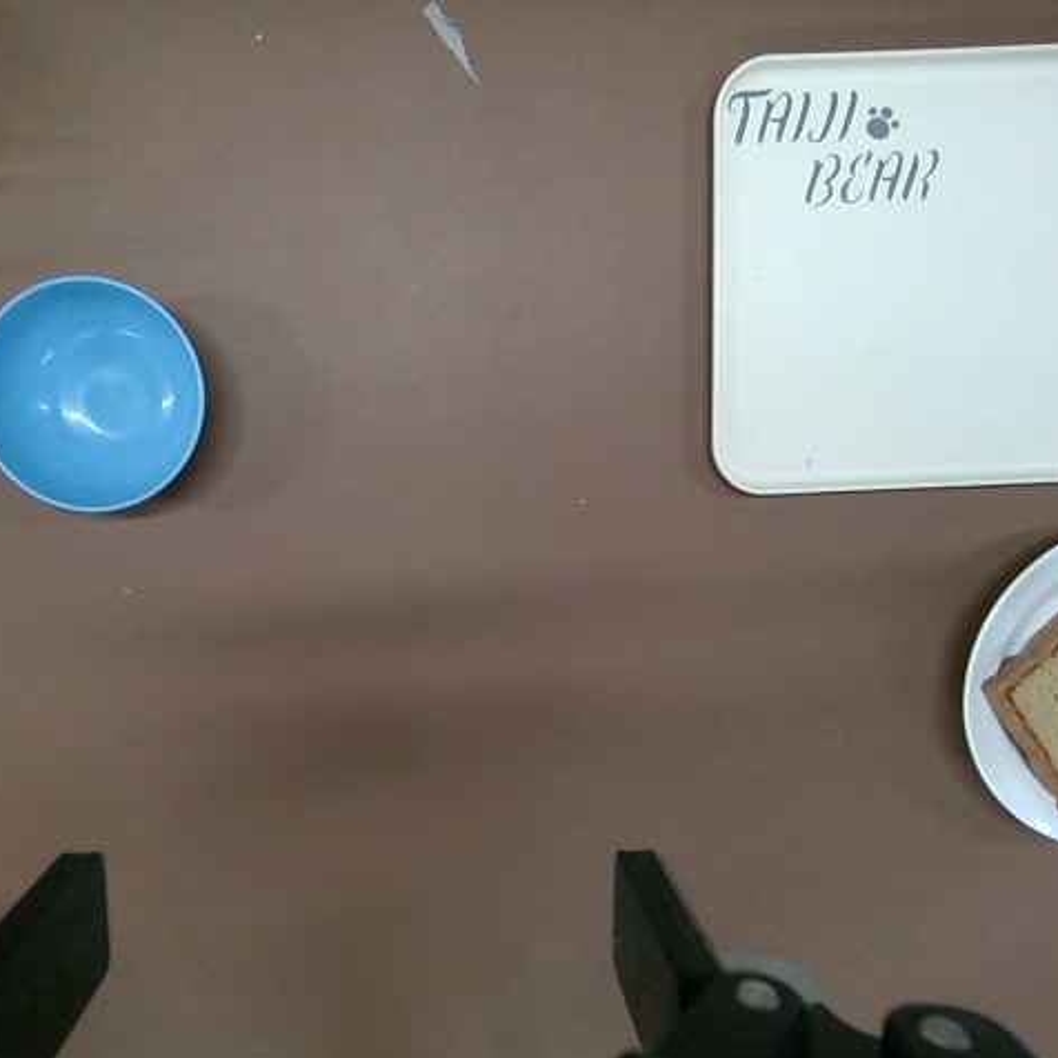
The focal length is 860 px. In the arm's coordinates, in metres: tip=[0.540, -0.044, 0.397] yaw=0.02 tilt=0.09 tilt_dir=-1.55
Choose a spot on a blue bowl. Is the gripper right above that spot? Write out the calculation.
Blue bowl: pixel (87, 383)
Going straight down, the gripper lands at: (402, 530)
Error right in the image ≈ -0.191 m
Error up in the image ≈ 0.098 m
Image right, in the arm's axes = (cos(yaw), sin(yaw)) = (cos(0.02), sin(0.02)) = (1.000, 0.020)
Image up, in the arm's axes = (-sin(yaw), cos(yaw)) = (-0.020, 1.000)
Move = error right · image right + error up · image up = -0.191 · (1.000, 0.020) + 0.098 · (-0.020, 1.000) = (-0.193, 0.094) m
New position = tip + move = (0.540, -0.044) + (-0.193, 0.094) = (0.347, 0.050) m
Distance to move = √((-0.193)² + 0.094²) = 0.215 m
Lined up (within 0.02 m)? 0.215 ≥ 0.02, so no
